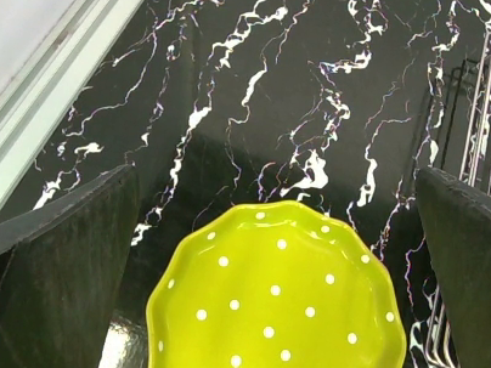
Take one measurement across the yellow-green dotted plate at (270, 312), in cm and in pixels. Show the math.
Actual span ~ 19.1 cm
Edge pixels: (148, 304), (395, 304)
Span in pixels = 395 - 148 = 247 px
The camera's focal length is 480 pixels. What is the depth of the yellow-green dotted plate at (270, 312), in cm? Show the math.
Depth = focal length * actual span / span in pixels = 480 * 19.1 / 247 = 37.1 cm
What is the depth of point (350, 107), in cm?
49.6
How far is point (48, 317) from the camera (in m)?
0.09
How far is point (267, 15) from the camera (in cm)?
53.5
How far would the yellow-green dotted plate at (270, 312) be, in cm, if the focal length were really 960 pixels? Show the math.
Depth = focal length * actual span / span in pixels = 960 * 19.1 / 247 = 74.2 cm
